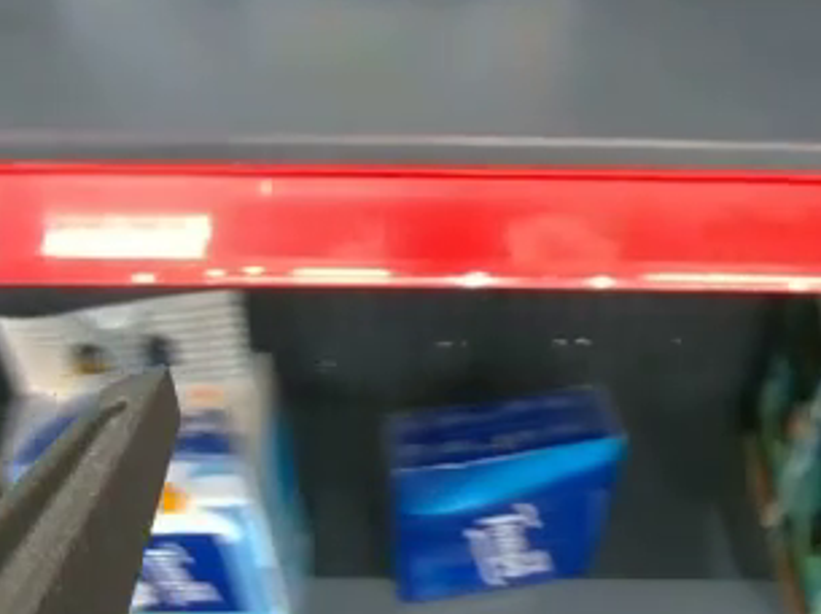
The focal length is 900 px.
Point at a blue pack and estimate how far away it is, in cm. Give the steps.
Pixel: (502, 467)
Edges: (393, 510), (614, 478)
Apparent size = √((614 − 393)² + (510 − 478)²) = 223 px
True size ≈ 14.6 cm
Depth = focal length × true size ÷ apparent size = 900 × 14.6 ÷ 223 = 58.9 cm
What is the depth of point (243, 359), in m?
0.510
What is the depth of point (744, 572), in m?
0.671
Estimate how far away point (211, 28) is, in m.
0.356
